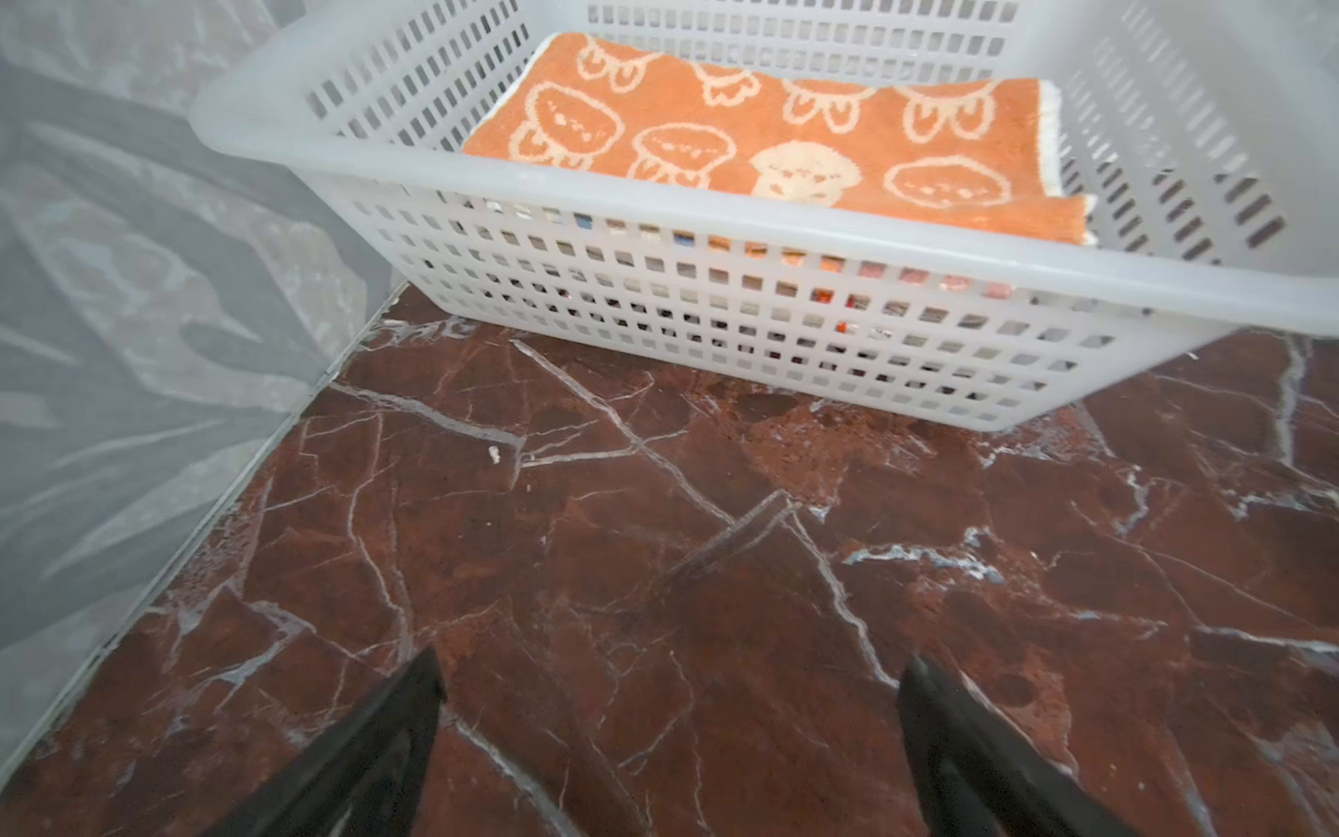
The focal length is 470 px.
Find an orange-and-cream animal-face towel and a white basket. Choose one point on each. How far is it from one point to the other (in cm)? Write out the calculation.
Orange-and-cream animal-face towel: pixel (946, 152), depth ≈ 21.5 cm
White basket: pixel (1201, 106), depth ≈ 15.9 cm
Difference across the image ≈ 5.5 cm
Depth difference = 21.5 - 15.9 = 5.6 cm
Total distance = √(difference across the image² + depth difference²) = √(5.5² + 5.6²) = 7.8 cm
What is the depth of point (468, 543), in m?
0.18
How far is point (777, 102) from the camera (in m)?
0.25
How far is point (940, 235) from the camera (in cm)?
10.6
